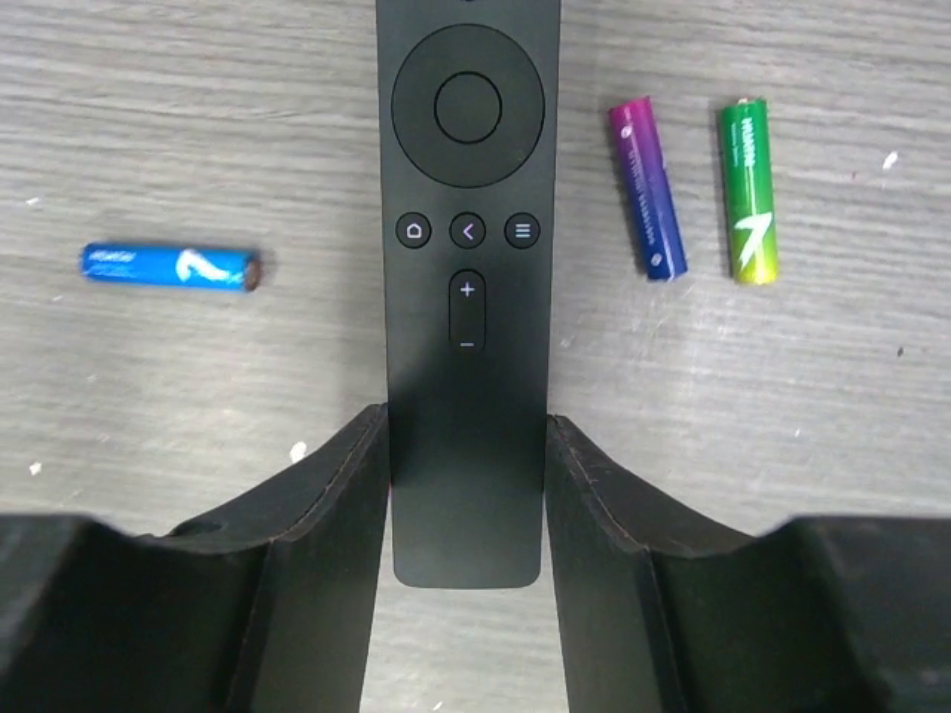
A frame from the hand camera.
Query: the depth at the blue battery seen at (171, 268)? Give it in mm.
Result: About 144 millimetres.
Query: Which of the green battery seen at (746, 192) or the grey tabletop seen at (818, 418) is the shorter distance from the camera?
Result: The green battery.
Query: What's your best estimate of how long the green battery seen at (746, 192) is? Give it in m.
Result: About 0.043 metres.
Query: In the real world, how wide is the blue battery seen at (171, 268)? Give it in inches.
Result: About 0.4 inches.
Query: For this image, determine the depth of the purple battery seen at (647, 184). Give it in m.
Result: About 0.137 metres.
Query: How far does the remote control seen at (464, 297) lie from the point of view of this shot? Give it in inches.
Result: About 5.1 inches.
